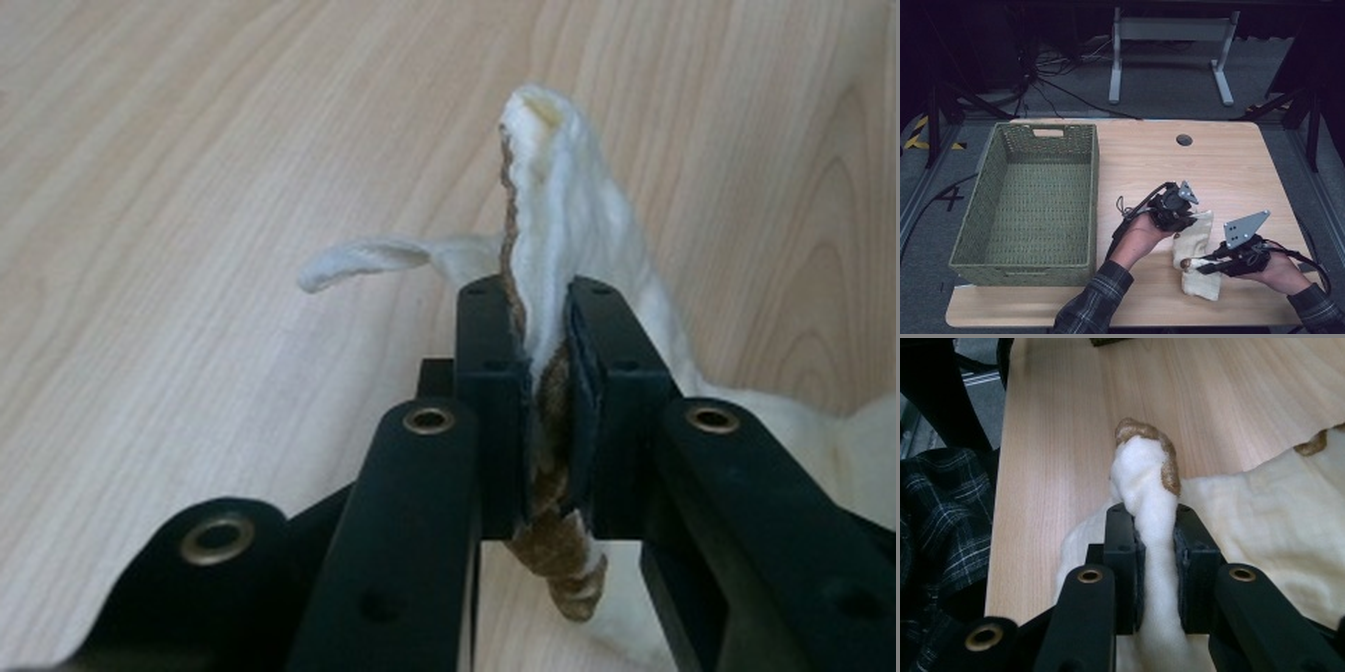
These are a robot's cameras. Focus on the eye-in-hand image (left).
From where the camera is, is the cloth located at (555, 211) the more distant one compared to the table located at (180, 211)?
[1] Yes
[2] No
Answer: [2] No
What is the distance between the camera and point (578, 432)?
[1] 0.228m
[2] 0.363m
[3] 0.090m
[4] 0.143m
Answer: [3] 0.090m
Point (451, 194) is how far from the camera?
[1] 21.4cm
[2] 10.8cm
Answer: [1] 21.4cm
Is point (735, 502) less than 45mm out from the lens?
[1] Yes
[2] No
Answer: [2] No
